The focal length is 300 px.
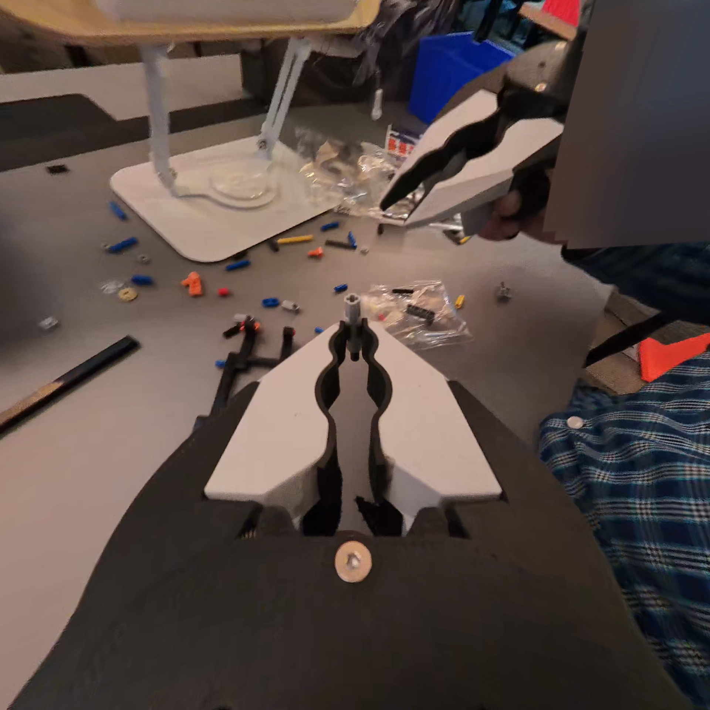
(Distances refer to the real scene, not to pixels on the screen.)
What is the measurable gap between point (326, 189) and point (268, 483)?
41.1cm

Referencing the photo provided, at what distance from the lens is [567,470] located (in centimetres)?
22.7

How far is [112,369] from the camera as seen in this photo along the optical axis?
0.225 meters

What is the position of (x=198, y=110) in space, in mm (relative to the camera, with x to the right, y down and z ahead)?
(-224, -351, 427)

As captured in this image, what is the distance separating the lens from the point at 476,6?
328.0 centimetres

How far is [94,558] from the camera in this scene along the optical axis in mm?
172

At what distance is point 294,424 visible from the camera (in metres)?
0.080

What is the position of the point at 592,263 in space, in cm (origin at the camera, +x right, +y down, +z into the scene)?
(22.3, -8.5, 27.9)

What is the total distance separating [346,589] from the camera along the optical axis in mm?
46

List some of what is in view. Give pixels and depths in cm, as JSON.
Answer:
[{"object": "small grey peg", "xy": [351, 309], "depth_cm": 12.8}, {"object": "table", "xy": [96, 422], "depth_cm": 20.5}]

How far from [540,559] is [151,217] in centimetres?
38.9

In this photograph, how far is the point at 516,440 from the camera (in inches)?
2.95

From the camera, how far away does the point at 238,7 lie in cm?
19.8

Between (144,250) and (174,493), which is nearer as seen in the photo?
(174,493)

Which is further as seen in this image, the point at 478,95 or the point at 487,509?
the point at 478,95

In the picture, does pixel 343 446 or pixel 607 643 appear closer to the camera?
pixel 607 643

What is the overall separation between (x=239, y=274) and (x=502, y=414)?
29.1cm

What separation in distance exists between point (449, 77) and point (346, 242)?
0.405 m
